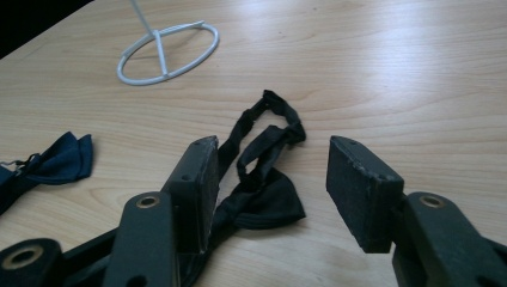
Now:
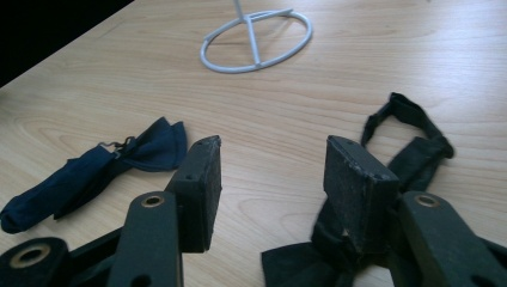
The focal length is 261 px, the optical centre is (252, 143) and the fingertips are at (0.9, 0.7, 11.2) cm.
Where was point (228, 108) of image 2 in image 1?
[136, 117]
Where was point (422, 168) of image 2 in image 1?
[269, 150]
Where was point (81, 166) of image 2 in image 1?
out of view
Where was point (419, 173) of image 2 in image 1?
[268, 155]
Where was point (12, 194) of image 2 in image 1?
out of view
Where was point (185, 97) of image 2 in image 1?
[99, 111]
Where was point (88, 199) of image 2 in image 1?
out of view
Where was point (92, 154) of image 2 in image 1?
out of view
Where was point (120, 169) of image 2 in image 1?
[25, 186]
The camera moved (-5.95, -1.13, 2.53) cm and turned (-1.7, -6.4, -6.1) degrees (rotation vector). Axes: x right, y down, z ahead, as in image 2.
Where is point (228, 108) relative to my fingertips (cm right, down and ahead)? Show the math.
Same point in image 1: (136, 117)
Lens distortion: small
Corrected for the turn = (136, 117) rotated by (1.7, 6.4, 6.1) degrees = (173, 100)
Parallax in x = 173 - 228 = -55 px
Pixels from centre = 173 - 252 = -79 px
Depth = (focal length · move right - pixels from centre · move ahead) / parallax = (261 · (-5.95) - (-79) · 2.53) / (-55) = (-1552.95 - (-199.87)) / (-55) = -1353.08 / (-55) = 24.6 cm
Right of the camera = (x - centre x) · depth / focal length = (228 - 252) · 24.6 / 261 = -2.3 cm
Down from the camera = (y - centre y) · depth / focal length = (108 - 143) · 24.6 / 261 = -3.3 cm
Offset = (right, down, depth) - fingertips = (-2.3, -3.3, 24.6) - (0.9, 0.7, 11.2) = (-3.2, -4.0, 13.4) cm
Is that point where the fingertips would close? no
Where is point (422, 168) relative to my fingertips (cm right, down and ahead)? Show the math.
Same point in image 1: (269, 150)
Lens distortion: small
Corrected for the turn = (269, 150) rotated by (1.7, 6.4, 6.1) degrees = (298, 146)
Parallax in x = 298 - 422 = -124 px
Pixels from centre = 298 - 252 = 46 px
Depth = (focal length · move right - pixels from centre · move ahead) / parallax = (261 · (-5.95) - 46 · 2.53) / (-124) = (-1552.95 - 116.38) / (-124) = -1669.33 / (-124) = 13.5 cm
Right of the camera = (x - centre x) · depth / focal length = (422 - 252) · 13.5 / 261 = 8.8 cm
Down from the camera = (y - centre y) · depth / focal length = (168 - 143) · 13.5 / 261 = 1.3 cm
Offset = (right, down, depth) - fingertips = (8.8, 1.3, 13.5) - (0.9, 0.7, 11.2) = (7.9, 0.6, 2.3) cm
Is that point where the fingertips would close? no
